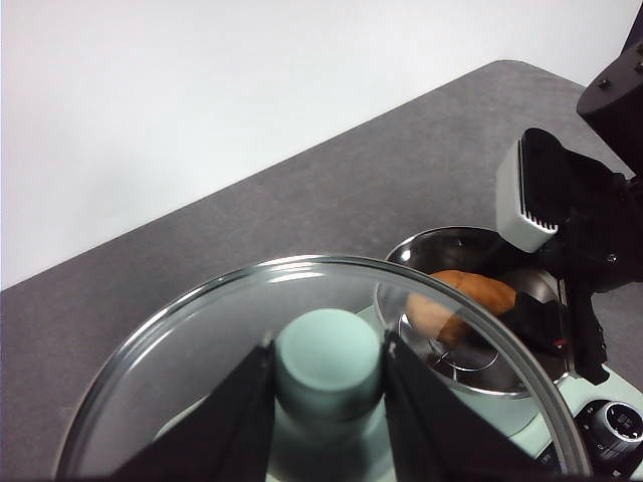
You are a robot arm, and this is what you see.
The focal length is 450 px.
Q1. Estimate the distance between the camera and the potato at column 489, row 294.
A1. Approximately 31.4 cm.

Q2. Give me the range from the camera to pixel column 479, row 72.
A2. Approximately 88.8 cm.

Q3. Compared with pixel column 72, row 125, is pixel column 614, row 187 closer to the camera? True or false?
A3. True.

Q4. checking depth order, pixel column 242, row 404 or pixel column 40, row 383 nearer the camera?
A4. Pixel column 242, row 404.

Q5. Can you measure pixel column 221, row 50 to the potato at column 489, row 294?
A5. Approximately 42.6 cm.

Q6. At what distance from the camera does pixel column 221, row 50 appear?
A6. Approximately 54.7 cm.

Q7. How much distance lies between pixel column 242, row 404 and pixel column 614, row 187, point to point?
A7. Approximately 26.6 cm.

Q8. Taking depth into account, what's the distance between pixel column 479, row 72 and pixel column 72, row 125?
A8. Approximately 72.0 cm.

